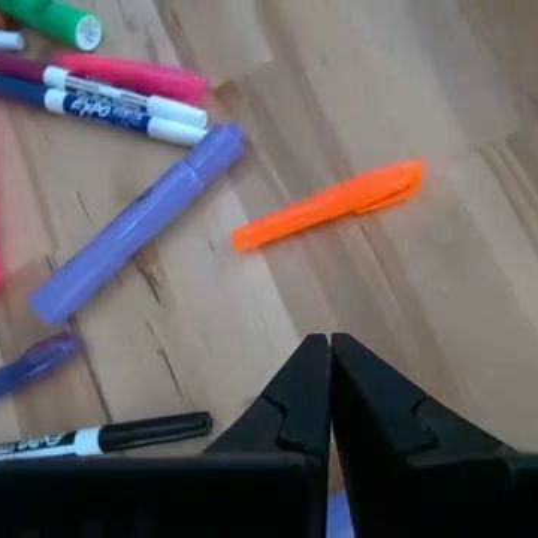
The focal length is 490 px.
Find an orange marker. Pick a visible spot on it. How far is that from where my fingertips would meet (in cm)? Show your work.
Where the fingertips would meet: at (332, 353), depth ≈ 10.9 cm
Orange marker: at (386, 186), depth ≈ 20.5 cm
Ahead = object depth - fingertip depth = 20.5 - 10.9 = 9.6 cm
Right of the fingertips ≈ 3.2 cm
Down from the fingertips ≈ -5.4 cm
Total distance = √(ahead² + right² + down²) = √(9.6² + 3.2² + (-5.4)²) = 11.5 cm
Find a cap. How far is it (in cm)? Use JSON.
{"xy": [153, 79], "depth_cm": 23.7}
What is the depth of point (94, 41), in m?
0.25
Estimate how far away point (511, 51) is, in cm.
21.8
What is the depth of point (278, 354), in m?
0.20
